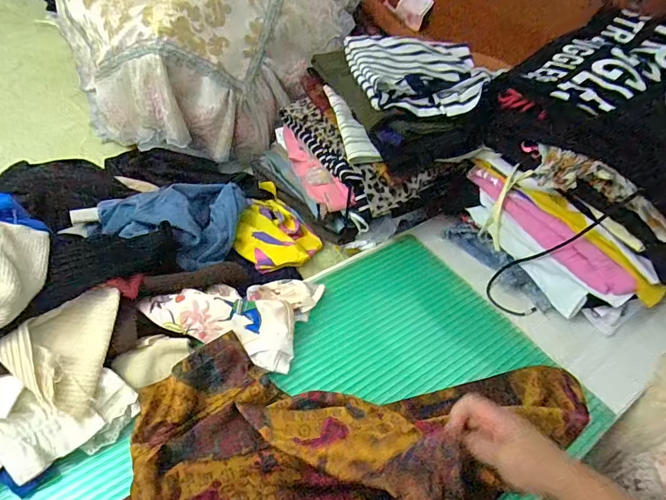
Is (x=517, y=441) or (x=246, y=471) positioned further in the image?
(x=246, y=471)

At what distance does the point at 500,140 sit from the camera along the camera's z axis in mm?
675

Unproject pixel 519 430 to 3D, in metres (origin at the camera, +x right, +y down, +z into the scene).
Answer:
(0.182, 0.176, 0.421)

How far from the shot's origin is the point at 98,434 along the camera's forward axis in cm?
48.4

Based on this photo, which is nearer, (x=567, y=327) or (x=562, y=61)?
(x=562, y=61)

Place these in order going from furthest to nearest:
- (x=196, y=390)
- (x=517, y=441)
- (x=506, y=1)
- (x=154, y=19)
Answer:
1. (x=506, y=1)
2. (x=154, y=19)
3. (x=196, y=390)
4. (x=517, y=441)

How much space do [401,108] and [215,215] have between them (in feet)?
1.15

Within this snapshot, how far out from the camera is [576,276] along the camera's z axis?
0.66 m

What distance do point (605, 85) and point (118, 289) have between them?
688 mm

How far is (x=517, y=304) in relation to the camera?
0.73 meters

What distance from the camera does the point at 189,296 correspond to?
22.76 inches

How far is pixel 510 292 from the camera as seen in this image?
0.73m

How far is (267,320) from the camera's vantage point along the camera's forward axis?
583 millimetres

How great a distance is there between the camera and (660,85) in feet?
1.95

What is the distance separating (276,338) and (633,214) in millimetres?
505

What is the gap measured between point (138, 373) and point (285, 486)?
22.5 cm

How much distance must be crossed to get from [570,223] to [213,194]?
1.875ft

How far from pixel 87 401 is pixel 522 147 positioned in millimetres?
691

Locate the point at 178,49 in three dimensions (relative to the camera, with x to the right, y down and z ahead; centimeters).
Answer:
(-26.5, -34.1, 69.8)

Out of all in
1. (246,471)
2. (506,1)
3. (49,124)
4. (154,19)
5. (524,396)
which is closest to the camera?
(246,471)

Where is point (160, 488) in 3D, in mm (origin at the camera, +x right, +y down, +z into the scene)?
(-184, 253, 434)

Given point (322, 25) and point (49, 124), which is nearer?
point (322, 25)

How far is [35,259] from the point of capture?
471mm
